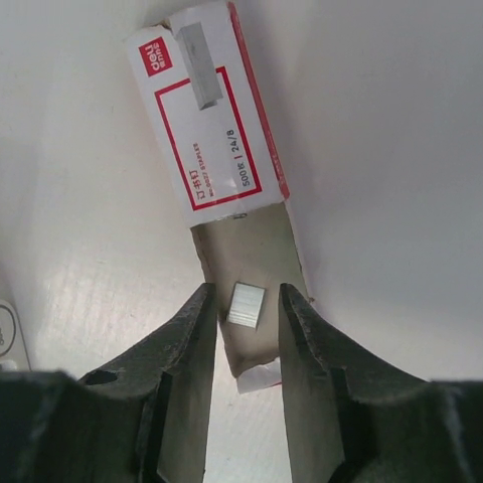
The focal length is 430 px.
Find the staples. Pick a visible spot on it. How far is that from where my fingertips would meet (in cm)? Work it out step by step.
Where the fingertips would meet: pixel (247, 292), depth ≈ 14.9 cm
Staples: pixel (246, 305), depth ≈ 17.2 cm
Ahead = object depth - fingertip depth = 17.2 - 14.9 = 2.3 cm
Right of the fingertips ≈ -0.1 cm
Down from the fingertips ≈ 0.8 cm
Total distance = √(ahead² + right² + down²) = √(2.3² + (-0.1)² + 0.8²) = 2.4 cm
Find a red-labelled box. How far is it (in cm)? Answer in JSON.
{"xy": [219, 126], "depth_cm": 14.2}
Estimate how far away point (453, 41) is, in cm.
14.6
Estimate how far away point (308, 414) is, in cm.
7.5
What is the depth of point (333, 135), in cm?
15.6
